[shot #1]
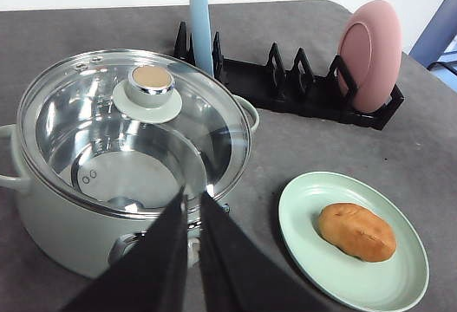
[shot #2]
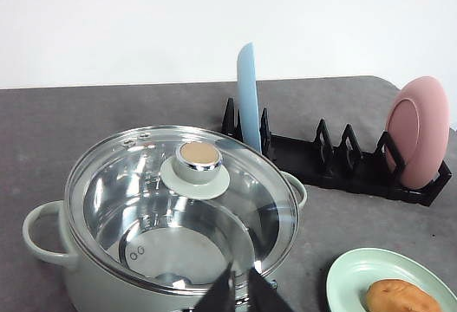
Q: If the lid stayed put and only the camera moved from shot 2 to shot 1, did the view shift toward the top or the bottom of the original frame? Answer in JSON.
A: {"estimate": "the bottom"}
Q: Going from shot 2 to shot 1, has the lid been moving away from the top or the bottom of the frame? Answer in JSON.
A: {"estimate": "the bottom"}
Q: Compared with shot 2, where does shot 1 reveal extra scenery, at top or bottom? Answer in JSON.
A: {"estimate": "bottom"}
